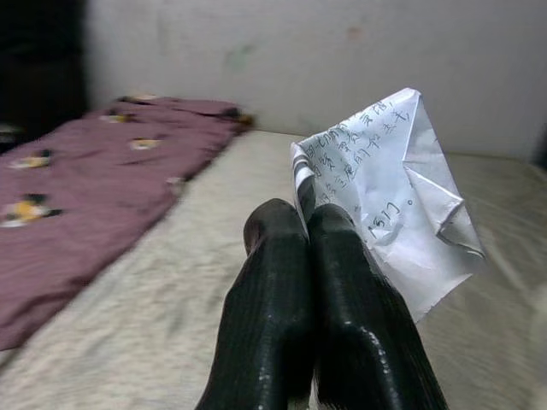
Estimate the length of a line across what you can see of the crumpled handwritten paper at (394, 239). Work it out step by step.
Real size ≈ 7.3 cm
Endpoints: (346, 120), (425, 313)
Apparent size = sqrt((425 - 346)^2 + (313 - 120)^2) = 209 px
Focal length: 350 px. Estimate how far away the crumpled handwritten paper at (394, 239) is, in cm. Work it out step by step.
Distance = focal length * real size / apparent size = 350 * 7.3 / 209 = 12.2 cm
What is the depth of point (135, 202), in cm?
83.5
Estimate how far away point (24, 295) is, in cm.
56.1
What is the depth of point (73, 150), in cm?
106.2
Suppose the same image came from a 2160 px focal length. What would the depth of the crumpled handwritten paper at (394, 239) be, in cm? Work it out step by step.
Distance = focal length * real size / apparent size = 2160 * 7.3 / 209 = 75.4 cm
